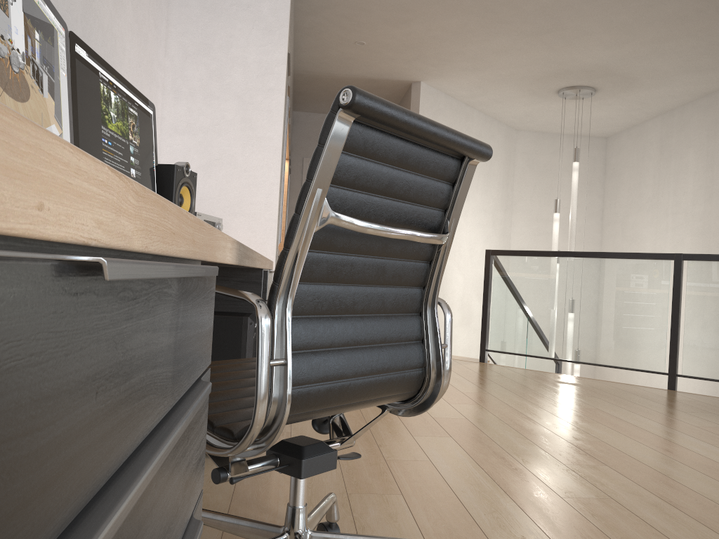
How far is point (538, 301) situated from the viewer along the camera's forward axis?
5231 millimetres

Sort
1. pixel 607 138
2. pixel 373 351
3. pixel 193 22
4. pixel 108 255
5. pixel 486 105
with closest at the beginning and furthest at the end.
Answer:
pixel 108 255 → pixel 373 351 → pixel 193 22 → pixel 486 105 → pixel 607 138

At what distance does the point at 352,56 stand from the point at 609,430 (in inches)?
157

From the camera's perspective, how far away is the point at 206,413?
76 cm

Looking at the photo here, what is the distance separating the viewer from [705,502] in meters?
2.11

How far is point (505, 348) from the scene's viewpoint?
5.39m

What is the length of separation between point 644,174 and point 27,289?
25.9 feet

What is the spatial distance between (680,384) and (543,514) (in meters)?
5.22

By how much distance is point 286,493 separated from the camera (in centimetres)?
197

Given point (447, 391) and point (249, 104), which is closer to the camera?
point (249, 104)

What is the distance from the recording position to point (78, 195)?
268 mm

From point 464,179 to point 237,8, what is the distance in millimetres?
2318

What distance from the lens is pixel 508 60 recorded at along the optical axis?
18.3 ft

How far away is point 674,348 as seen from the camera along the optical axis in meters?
4.54

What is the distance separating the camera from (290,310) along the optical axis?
1012 millimetres

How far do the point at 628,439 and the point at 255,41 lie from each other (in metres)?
2.67

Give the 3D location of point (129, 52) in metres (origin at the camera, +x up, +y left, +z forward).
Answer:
(0.86, 0.91, 2.47)

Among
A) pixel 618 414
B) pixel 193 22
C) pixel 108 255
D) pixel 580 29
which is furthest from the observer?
pixel 580 29

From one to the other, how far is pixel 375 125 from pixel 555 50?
4773mm

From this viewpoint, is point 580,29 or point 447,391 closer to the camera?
point 447,391

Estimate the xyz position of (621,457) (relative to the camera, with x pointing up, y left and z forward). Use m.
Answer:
(-0.79, -1.10, 2.62)

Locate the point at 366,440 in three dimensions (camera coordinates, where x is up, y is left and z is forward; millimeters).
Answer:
(-732, -32, 2667)

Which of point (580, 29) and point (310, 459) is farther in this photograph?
point (580, 29)
